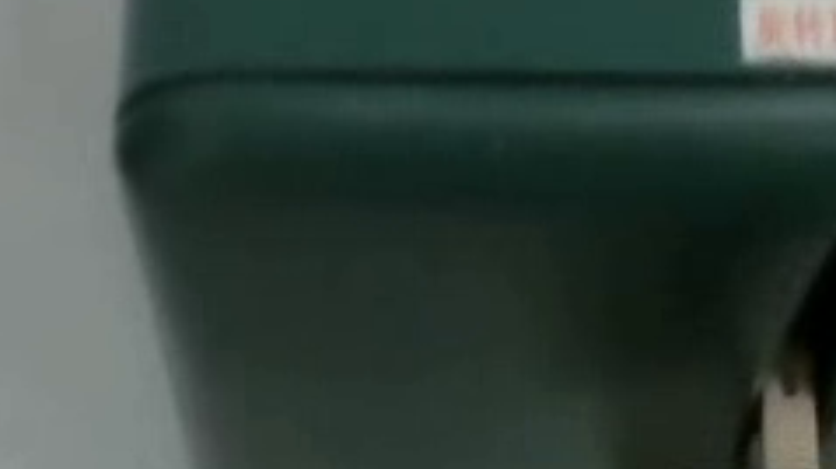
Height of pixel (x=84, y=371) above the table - 0.0 cm
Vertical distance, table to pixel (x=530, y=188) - 15.0 cm
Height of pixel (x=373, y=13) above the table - 15.6 cm
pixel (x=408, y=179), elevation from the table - 15.0 cm
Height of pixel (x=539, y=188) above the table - 15.0 cm
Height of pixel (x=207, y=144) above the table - 15.2 cm
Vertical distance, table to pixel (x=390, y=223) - 14.4 cm
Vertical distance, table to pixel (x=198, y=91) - 15.4 cm
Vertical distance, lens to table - 30.4 cm
